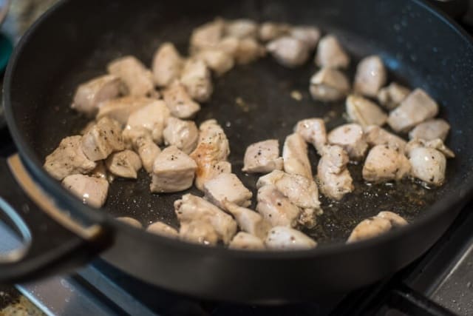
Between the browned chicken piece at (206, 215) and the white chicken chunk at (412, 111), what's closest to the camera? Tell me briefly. The browned chicken piece is closer.
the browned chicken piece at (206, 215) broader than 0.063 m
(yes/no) no
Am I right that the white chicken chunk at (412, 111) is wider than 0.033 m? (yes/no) no
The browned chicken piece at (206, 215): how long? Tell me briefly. Roughly 0.040 m.
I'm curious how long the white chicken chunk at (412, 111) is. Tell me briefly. I'd say 0.034 m.
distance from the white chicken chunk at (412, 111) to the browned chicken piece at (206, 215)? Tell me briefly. The distance is about 0.179 m.
